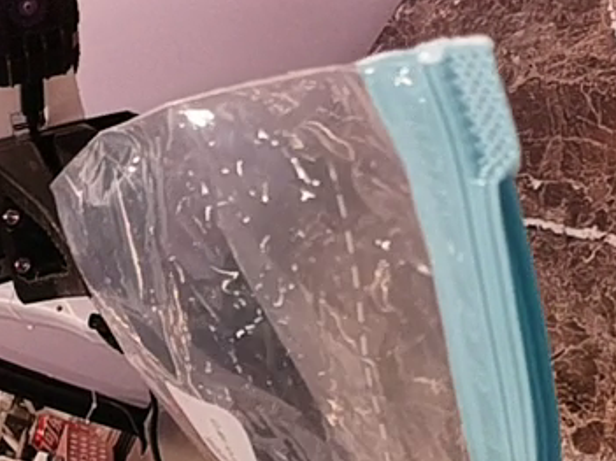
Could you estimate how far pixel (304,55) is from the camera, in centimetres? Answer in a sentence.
Pixel (304,55) is at a depth of 68 centimetres.
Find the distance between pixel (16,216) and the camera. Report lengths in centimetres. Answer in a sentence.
Looking through the camera, pixel (16,216) is about 22 centimetres away.
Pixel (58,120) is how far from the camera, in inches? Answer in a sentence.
In this image, the depth of pixel (58,120) is roughly 9 inches.
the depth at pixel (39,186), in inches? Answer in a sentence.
From the lens, pixel (39,186) is about 8 inches away.
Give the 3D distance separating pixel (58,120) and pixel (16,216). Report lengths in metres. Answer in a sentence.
Measured in 3D, the distance from pixel (58,120) to pixel (16,216) is 0.05 metres.
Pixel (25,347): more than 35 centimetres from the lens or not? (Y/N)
Y
